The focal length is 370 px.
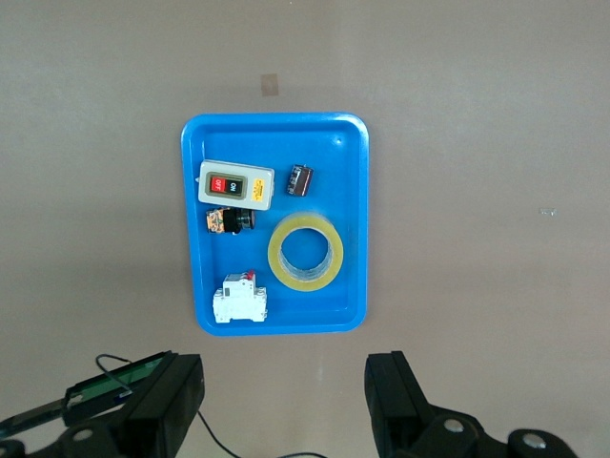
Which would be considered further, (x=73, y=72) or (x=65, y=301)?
(x=65, y=301)

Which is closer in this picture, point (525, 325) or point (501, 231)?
point (501, 231)

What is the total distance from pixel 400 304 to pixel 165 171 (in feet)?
1.396

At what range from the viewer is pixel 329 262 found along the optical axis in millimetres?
548

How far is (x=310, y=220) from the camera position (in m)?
0.524

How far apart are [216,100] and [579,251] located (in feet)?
2.044

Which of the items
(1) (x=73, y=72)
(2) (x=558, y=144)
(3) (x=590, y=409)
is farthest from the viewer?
(3) (x=590, y=409)

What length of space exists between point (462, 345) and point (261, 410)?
0.366m

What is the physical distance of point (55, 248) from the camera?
1.844ft

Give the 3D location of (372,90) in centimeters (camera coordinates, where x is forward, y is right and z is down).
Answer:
(53.5, 9.3, -20.7)

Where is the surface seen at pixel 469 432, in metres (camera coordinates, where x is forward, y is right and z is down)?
(0.097, 0.043, 0.053)

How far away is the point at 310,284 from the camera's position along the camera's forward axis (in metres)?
0.545

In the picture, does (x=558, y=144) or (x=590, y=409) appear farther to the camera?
(x=590, y=409)

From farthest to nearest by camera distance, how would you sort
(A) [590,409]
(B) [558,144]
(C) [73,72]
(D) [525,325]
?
(A) [590,409], (D) [525,325], (B) [558,144], (C) [73,72]

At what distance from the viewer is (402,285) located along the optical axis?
603mm

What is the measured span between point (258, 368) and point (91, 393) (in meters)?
0.284

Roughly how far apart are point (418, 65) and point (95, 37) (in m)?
0.453

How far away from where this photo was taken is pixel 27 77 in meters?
0.509

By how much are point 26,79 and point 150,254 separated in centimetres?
29.3

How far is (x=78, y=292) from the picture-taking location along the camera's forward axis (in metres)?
0.579

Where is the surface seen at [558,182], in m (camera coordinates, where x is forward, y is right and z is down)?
(0.577, 0.394, -0.079)

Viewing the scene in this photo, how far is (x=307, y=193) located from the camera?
1.848 ft

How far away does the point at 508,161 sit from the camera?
1.859ft
